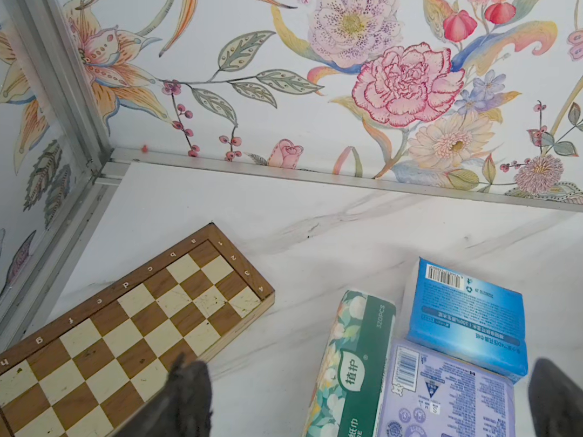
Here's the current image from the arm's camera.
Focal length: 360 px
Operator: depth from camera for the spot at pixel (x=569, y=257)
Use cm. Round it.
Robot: The camera is 51 centimeters from the spot at pixel (x=569, y=257).
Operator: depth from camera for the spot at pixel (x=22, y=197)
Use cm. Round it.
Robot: The camera is 52 centimeters from the spot at pixel (x=22, y=197).
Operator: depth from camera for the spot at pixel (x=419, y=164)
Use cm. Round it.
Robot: The camera is 58 centimeters from the spot at pixel (x=419, y=164).
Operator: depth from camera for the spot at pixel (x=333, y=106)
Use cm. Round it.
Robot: The camera is 52 centimeters from the spot at pixel (x=333, y=106).
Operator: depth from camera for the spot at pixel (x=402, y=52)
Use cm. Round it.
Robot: The camera is 45 centimeters from the spot at pixel (x=402, y=52).
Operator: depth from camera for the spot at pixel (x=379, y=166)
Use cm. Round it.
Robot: The camera is 60 centimeters from the spot at pixel (x=379, y=166).
